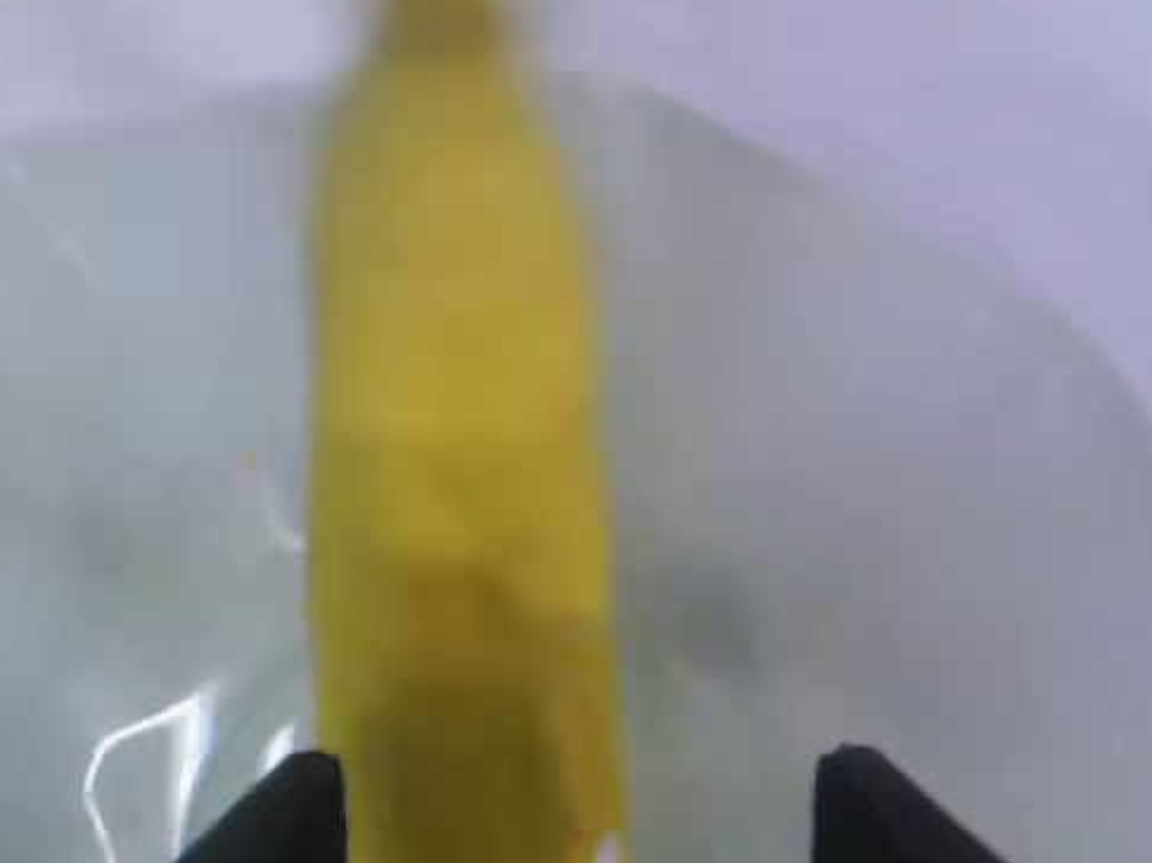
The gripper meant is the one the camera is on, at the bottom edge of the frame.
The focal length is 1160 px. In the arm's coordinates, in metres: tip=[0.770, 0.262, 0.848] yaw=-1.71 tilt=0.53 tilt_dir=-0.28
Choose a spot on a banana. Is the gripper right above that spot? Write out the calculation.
Banana: pixel (468, 591)
Going straight down, the gripper lands at: (539, 787)
Error right in the picture ≈ -0.012 m
Error up in the picture ≈ 0.030 m
Picture right, in the arm's axes = (cos(yaw), sin(yaw)) = (cos(-1.71), sin(-1.71)) = (-0.139, -0.990)
Picture up, in the arm's axes = (-sin(yaw), cos(yaw)) = (0.990, -0.139)
Move = error right × picture right + error up × picture up = -0.012 × (-0.139, -0.990) + 0.030 × (0.990, -0.139) = (0.031, 0.008) m
Target = tip + move = (0.770, 0.262) + (0.031, 0.008) = (0.801, 0.270) m
Distance to move = √(0.031² + 0.008²) = 0.032 m
Lined up (within 0.02 m)? 0.032 ≥ 0.02, so no
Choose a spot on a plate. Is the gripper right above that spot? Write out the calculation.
Plate: pixel (916, 591)
Going straight down, the gripper lands at: (539, 787)
Error right in the picture ≈ 0.066 m
Error up in the picture ≈ 0.034 m
Picture right, in the arm's axes = (cos(yaw), sin(yaw)) = (cos(-1.71), sin(-1.71)) = (-0.139, -0.990)
Picture up, in the arm's axes = (-sin(yaw), cos(yaw)) = (0.990, -0.139)
Move = error right × picture right + error up × picture up = 0.066 × (-0.139, -0.990) + 0.034 × (0.990, -0.139) = (0.024, -0.070) m
Target = tip + move = (0.770, 0.262) + (0.024, -0.070) = (0.794, 0.192) m
Distance to move = √(0.024² + (-0.070)²) = 0.074 m
Lined up (within 0.02 m)? 0.074 ≥ 0.02, so no
